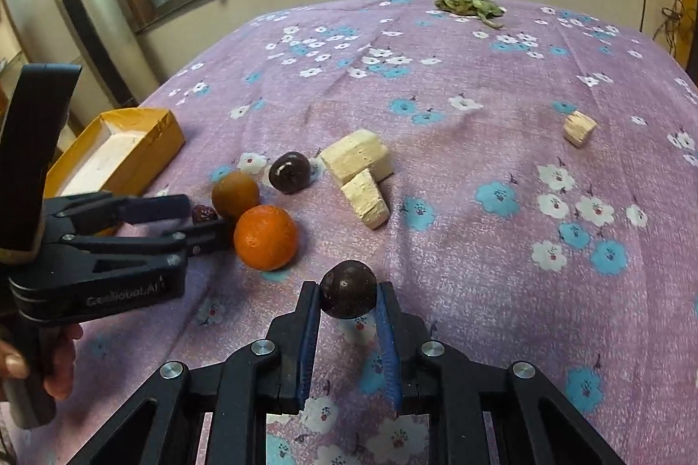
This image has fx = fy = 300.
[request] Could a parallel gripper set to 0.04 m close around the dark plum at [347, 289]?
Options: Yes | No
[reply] Yes
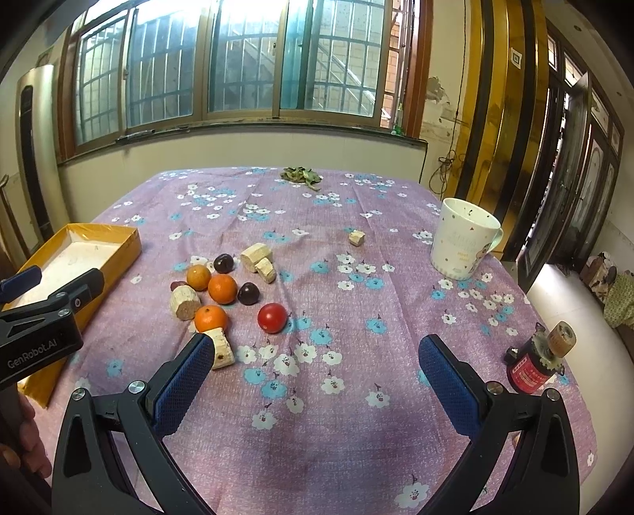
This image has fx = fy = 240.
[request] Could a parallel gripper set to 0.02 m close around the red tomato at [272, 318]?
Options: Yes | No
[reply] No
